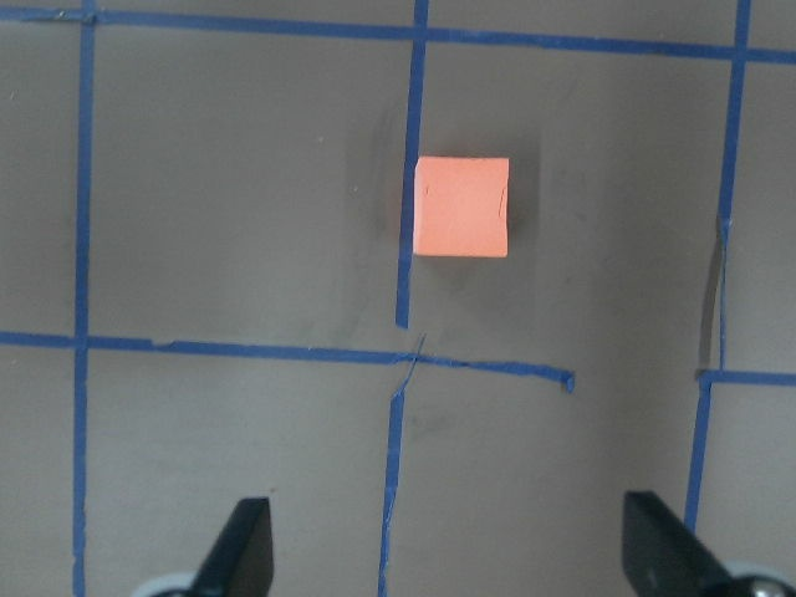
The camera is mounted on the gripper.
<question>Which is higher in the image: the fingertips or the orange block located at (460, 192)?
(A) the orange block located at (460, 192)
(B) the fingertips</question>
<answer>A</answer>
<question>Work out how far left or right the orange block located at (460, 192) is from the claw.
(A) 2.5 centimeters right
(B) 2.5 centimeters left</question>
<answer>A</answer>
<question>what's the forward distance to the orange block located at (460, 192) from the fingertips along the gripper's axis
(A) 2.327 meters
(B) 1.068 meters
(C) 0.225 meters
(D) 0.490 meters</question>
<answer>C</answer>
